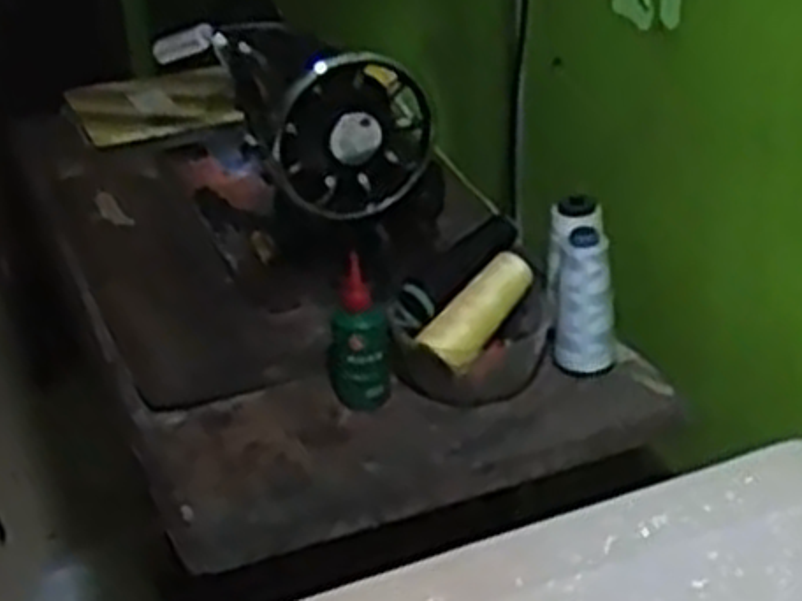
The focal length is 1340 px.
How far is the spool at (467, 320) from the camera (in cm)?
102.3
